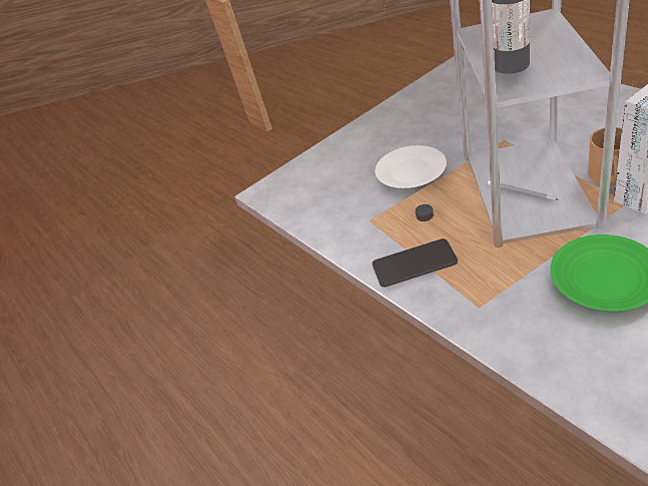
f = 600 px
In the real scene, the plate located at (607, 273) and the cap located at (424, 212) are separated by 36.7 centimeters, point to point.
The actual distance between pixel (640, 209) and the phone located at (414, 263) is close to 43.3 centimeters.
The camera sees the cap located at (424, 212) at a depth of 121.0 centimeters.
Measured point to point, pixel (115, 413) and pixel (477, 179) are 164.5 centimeters apart.
Looking at the plate located at (607, 273) and pixel (436, 141), what sits nearer the lens is the plate located at (607, 273).
Looking through the camera, the phone located at (414, 263) is about 112.3 centimeters away.
